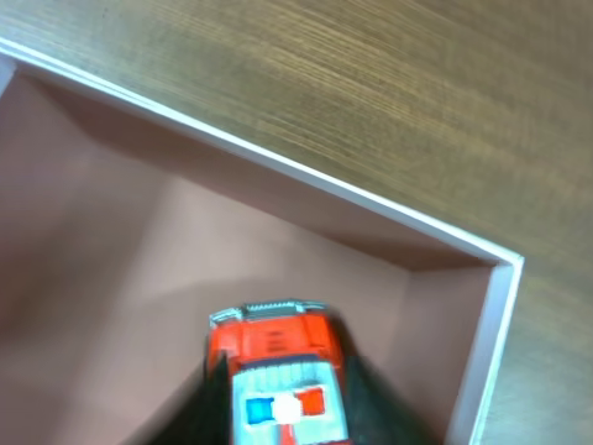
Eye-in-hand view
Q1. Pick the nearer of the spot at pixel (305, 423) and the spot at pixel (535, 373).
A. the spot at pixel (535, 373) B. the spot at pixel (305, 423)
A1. B. the spot at pixel (305, 423)

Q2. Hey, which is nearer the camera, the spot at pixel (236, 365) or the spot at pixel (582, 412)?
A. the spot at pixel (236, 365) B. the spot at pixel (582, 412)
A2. A. the spot at pixel (236, 365)

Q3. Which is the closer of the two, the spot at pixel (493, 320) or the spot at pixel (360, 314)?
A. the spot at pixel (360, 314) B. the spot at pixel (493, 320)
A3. B. the spot at pixel (493, 320)

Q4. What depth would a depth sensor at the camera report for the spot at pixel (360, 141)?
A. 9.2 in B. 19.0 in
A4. A. 9.2 in

